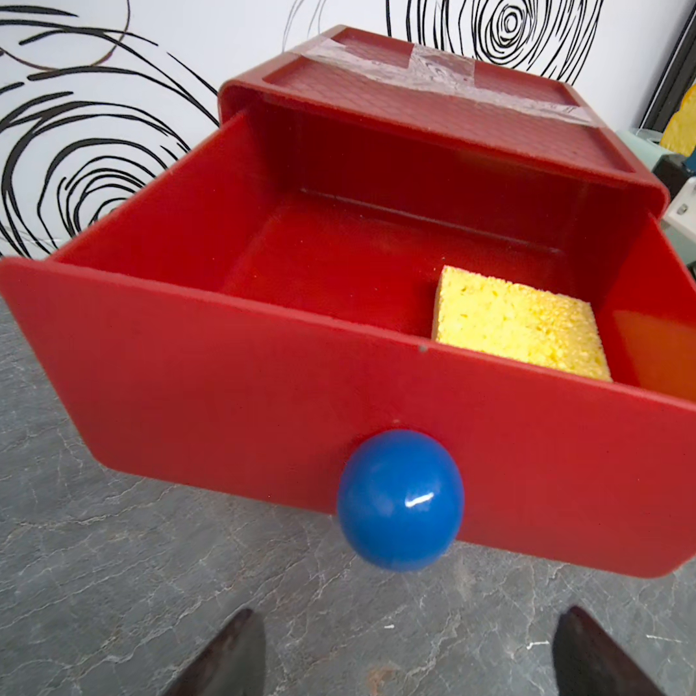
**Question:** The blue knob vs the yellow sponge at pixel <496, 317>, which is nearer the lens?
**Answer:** the blue knob

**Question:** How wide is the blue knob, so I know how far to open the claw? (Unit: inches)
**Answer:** 1.1 inches

